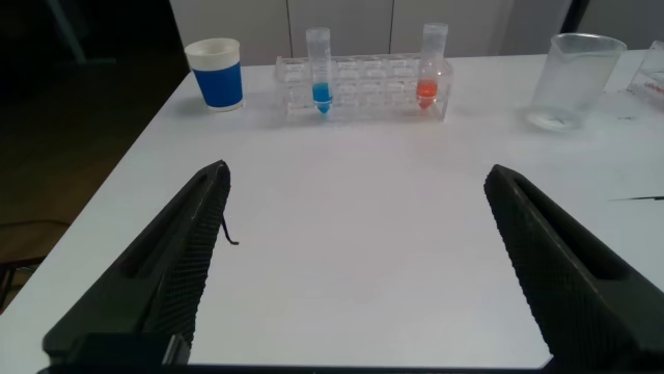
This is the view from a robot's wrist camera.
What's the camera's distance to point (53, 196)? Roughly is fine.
156 cm
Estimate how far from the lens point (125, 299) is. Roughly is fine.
7 cm
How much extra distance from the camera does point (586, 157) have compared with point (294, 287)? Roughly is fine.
12 cm
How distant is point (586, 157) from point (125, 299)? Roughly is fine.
49 cm
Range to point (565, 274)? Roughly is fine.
7 cm
